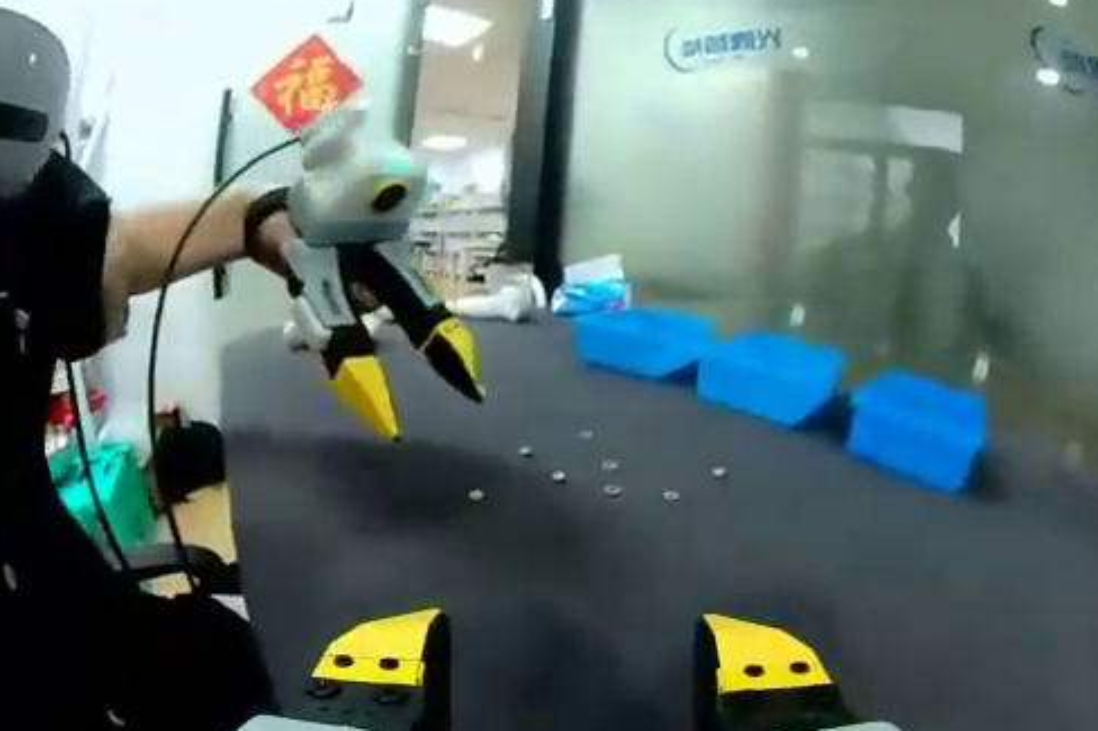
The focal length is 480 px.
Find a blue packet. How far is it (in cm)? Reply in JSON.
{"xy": [588, 298], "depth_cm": 83.6}
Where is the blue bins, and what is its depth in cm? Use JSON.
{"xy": [775, 376], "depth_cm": 40.6}
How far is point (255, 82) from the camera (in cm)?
114.4
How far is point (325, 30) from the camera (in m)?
1.206
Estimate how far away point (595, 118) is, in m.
0.879
